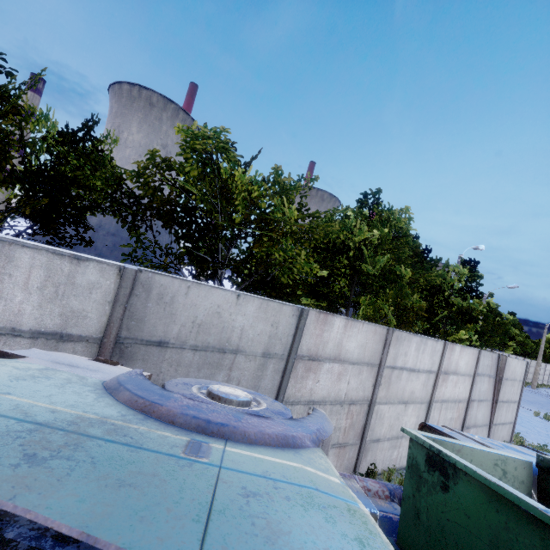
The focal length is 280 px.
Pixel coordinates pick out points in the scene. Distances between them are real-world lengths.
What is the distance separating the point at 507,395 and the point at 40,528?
15.8m

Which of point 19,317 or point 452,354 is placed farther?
point 452,354

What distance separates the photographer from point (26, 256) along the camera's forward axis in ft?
9.24

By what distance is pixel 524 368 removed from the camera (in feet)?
41.1

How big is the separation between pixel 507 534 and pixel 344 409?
5.38 m

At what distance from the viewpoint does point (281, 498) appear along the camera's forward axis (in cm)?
101

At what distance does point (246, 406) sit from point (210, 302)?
1.81m

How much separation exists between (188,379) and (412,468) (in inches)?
85.6

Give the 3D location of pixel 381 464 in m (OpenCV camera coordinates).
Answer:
(2.73, 4.87, 7.06)

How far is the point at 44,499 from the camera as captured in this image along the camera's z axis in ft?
2.35

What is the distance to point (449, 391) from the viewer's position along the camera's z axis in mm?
8750

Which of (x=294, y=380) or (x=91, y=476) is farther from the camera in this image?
(x=294, y=380)

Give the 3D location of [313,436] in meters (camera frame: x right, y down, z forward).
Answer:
(0.24, 1.00, 1.69)

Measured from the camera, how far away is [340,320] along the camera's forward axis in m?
5.74

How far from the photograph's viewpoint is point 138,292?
11.5 ft

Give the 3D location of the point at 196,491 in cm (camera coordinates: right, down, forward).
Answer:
(-26, 72, 91)

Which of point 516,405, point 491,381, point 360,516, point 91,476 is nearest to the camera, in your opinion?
point 91,476

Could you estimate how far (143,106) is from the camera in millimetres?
68938

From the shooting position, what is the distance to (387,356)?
6645 millimetres

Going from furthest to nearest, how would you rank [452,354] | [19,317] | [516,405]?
[516,405]
[452,354]
[19,317]

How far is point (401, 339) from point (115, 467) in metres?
7.08

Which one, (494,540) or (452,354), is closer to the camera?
(494,540)

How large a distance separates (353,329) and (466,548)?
4816mm
